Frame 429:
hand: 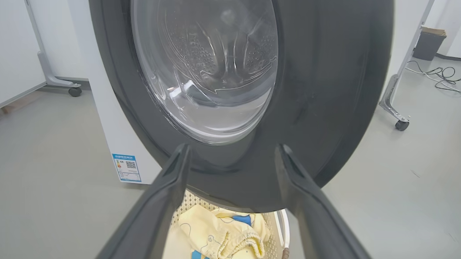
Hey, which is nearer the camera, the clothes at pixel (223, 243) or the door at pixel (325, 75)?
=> The door.
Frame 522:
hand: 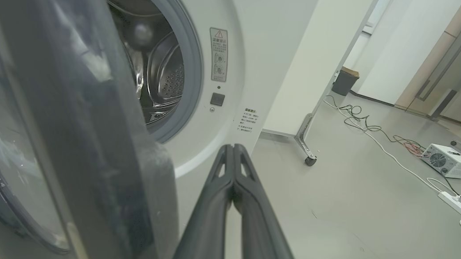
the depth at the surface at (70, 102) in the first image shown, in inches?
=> 43.4 inches.
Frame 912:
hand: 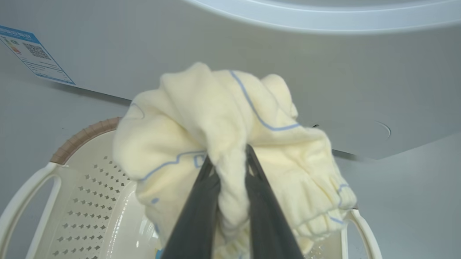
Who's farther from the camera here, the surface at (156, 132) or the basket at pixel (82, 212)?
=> The basket at pixel (82, 212).
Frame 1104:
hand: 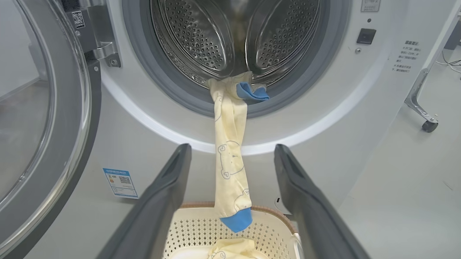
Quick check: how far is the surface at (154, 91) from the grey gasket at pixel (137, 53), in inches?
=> 2.8 inches.
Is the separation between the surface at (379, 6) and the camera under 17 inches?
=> Yes.
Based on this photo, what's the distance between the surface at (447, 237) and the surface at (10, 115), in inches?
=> 36.2 inches.
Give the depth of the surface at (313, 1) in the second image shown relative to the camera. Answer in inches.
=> 11.0 inches.
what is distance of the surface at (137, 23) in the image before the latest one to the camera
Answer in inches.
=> 7.2 inches.
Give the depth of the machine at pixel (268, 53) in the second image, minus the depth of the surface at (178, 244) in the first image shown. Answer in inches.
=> -8.5 inches.
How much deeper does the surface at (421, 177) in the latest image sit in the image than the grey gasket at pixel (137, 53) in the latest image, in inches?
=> 15.1 inches.
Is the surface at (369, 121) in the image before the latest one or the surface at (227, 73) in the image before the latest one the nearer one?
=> The surface at (227, 73) in the image before the latest one.
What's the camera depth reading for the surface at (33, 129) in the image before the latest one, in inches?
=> 12.5 inches.
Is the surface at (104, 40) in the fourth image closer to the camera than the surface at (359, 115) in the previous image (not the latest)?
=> No.
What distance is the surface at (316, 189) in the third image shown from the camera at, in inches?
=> 4.1 inches.
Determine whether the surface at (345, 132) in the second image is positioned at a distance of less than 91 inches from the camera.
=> Yes.
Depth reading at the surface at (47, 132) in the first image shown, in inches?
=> 34.7 inches.
